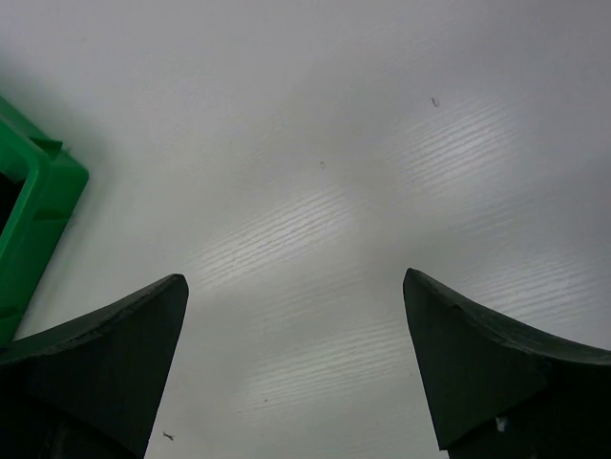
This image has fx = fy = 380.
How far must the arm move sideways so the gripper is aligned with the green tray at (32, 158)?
Left by 22.0 cm.
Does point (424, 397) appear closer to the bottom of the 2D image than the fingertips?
Yes.
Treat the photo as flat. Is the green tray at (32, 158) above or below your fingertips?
Above.
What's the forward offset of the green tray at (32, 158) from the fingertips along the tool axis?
~16.4 cm.
